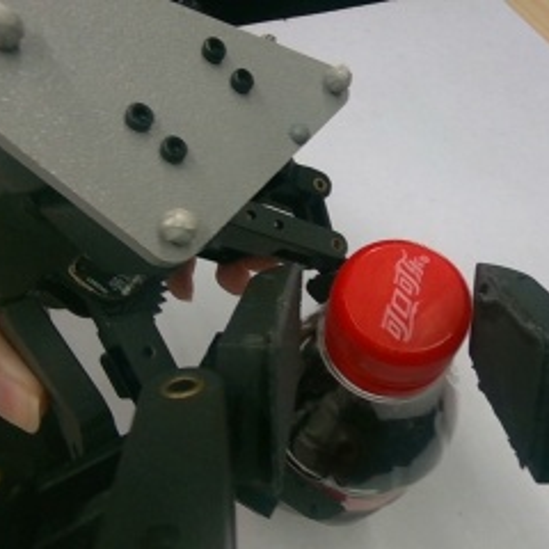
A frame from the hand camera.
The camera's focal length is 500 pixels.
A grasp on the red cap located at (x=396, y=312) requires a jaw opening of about 0.031 m.
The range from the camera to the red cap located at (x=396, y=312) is 0.111 m.
